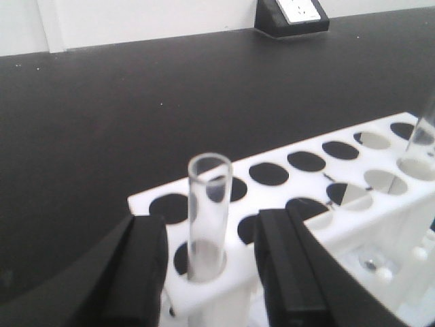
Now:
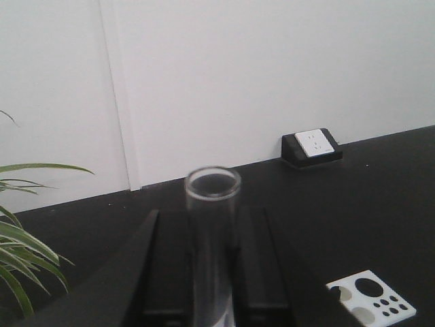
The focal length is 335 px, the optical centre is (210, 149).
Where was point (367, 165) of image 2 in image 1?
[358, 37]
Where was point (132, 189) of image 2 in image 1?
[52, 51]
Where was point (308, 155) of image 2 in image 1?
[290, 21]
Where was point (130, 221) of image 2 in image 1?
[44, 85]
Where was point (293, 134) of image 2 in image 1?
out of view
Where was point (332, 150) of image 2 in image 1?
[318, 17]
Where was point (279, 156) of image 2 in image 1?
[252, 25]
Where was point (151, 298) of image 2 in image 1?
on the gripper
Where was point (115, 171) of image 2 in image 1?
[25, 22]
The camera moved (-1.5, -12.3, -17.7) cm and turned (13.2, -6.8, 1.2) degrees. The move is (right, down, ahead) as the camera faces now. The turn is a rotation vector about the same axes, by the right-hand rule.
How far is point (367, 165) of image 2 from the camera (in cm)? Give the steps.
Match in image 1: (358, 37)
Lens distortion: small
Corrected for the turn = (358, 37) rotated by (-13.2, 6.8, -1.2) degrees = (398, 111)
Disparity in y = 111 − 165 = -54 px
Pixels from centre = 111 − 149 = -38 px
Depth = (focal length × move down − pixels from centre × move ahead) / disparity = (335 × (-12.3) − (-38) × (-17.7)) / (-54) = (-4120.5 − 672.6) / (-54) = -4793.1 / (-54) = 88.8 cm
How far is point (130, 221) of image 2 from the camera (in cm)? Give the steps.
Match in image 1: (44, 85)
Lens distortion: small
Corrected for the turn = (44, 85) rotated by (-13.2, 6.8, -1.2) degrees = (93, 167)
Disparity in y = 167 − 221 = -54 px
Pixels from centre = 167 − 149 = 18 px
Depth = (focal length × move down − pixels from centre × move ahead) / disparity = (335 × (-12.3) − 18 × (-17.7)) / (-54) = (-4120.5 − (-318.6)) / (-54) = -3801.9 / (-54) = 70.4 cm
